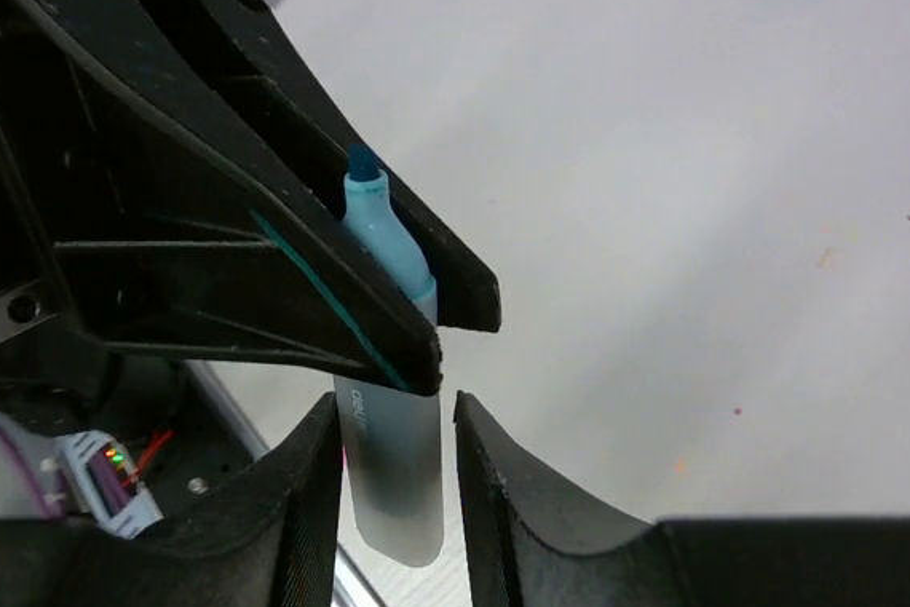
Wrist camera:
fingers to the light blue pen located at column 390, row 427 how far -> The light blue pen located at column 390, row 427 is 0.030 m away.
